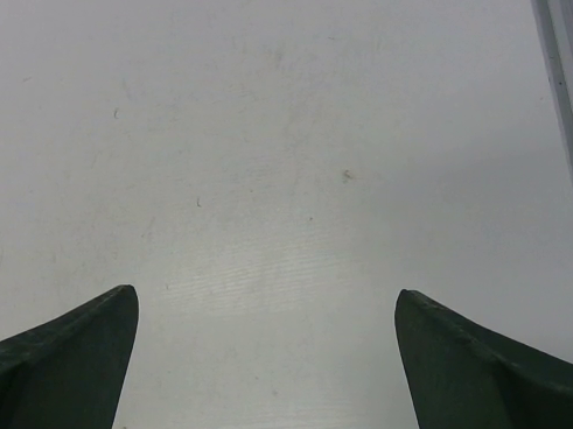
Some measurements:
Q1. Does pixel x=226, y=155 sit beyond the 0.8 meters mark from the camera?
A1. No.

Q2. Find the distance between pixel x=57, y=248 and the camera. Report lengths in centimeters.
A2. About 47.0 centimeters.

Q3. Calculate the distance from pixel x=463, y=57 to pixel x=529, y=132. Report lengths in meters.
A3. ~0.089 meters

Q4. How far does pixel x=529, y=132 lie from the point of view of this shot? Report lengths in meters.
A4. Somewhere near 0.397 meters.

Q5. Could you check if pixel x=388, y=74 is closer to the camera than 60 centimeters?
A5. Yes.

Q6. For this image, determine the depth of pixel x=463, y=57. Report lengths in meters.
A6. Depth: 0.423 meters.

